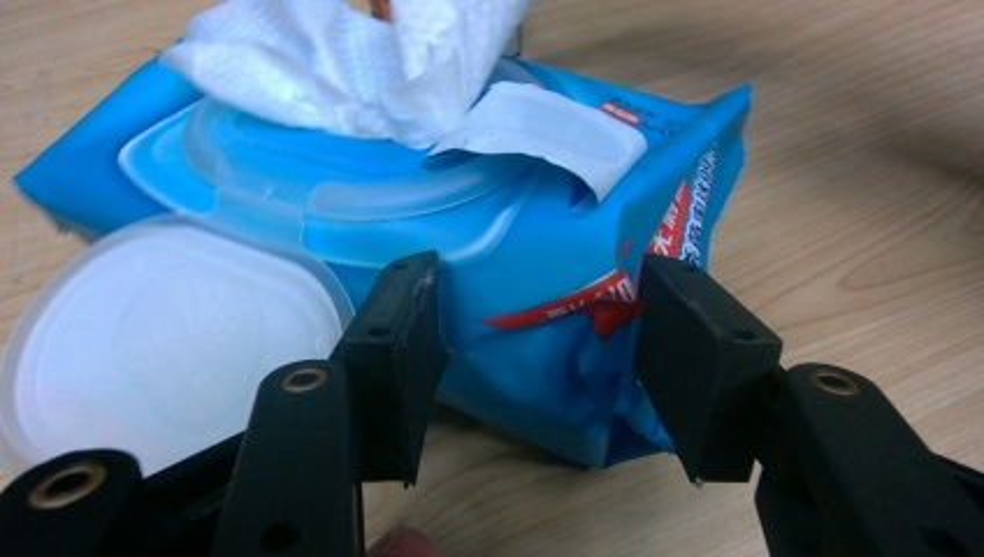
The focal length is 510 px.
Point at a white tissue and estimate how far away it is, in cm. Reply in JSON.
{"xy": [316, 66], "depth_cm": 14.4}
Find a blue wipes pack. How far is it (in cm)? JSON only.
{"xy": [541, 216], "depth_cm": 11.2}
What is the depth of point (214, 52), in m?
0.129
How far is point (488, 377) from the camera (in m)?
0.115
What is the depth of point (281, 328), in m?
0.112
